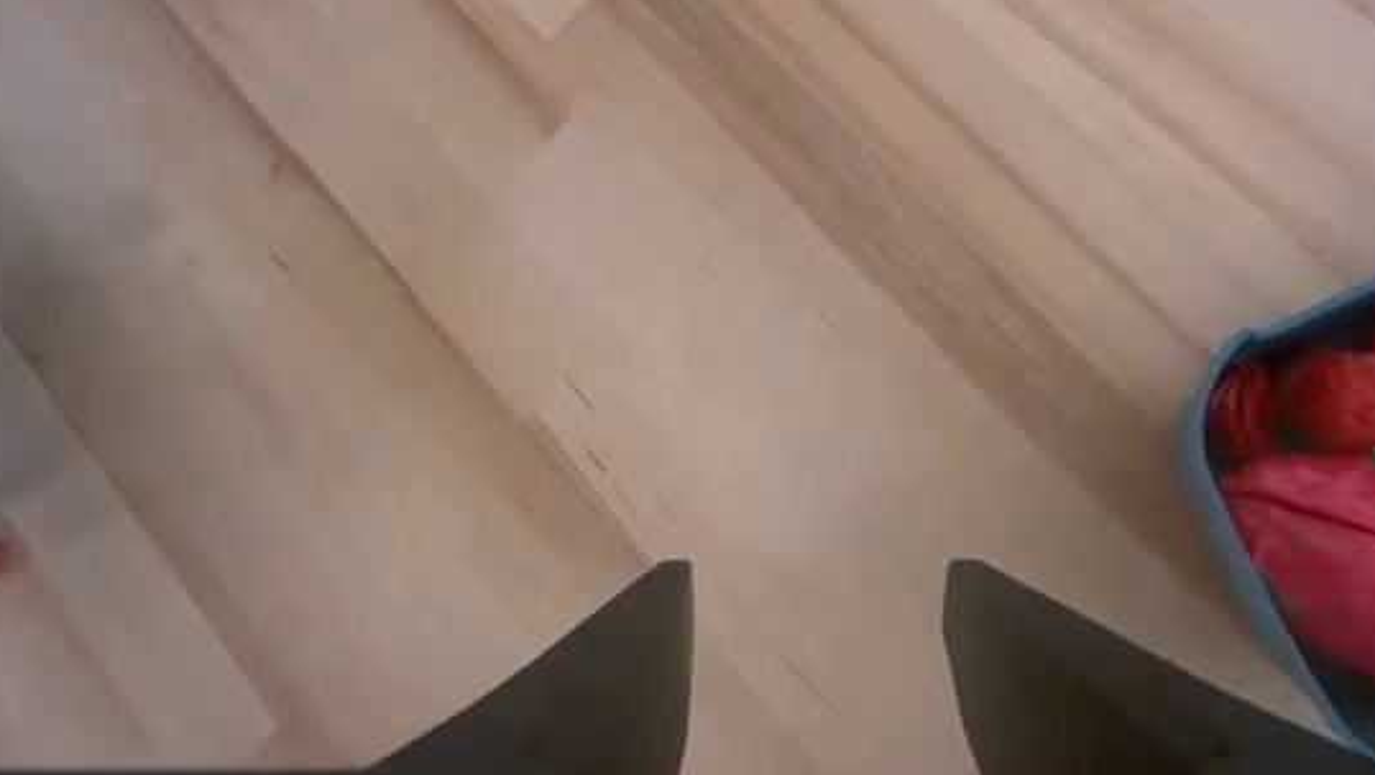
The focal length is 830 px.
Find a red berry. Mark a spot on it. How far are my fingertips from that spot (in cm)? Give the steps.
Where the fingertips would meet: pixel (833, 588), depth ~ 10.9 cm
Red berry: pixel (1363, 405), depth ~ 18.5 cm
Forward = object depth - fingertip depth = 18.5 - 10.9 = 7.6 cm
Right of the fingertips ~ 12.7 cm
Down from the fingertips ~ -2.8 cm
Distance = sqrt(forward**2 + right**2 + down**2) = sqrt(7.6**2 + 12.7**2 + (-2.8)**2) = 15.1 cm
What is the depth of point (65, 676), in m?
0.31
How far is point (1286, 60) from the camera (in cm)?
22.9
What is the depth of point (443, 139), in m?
0.29
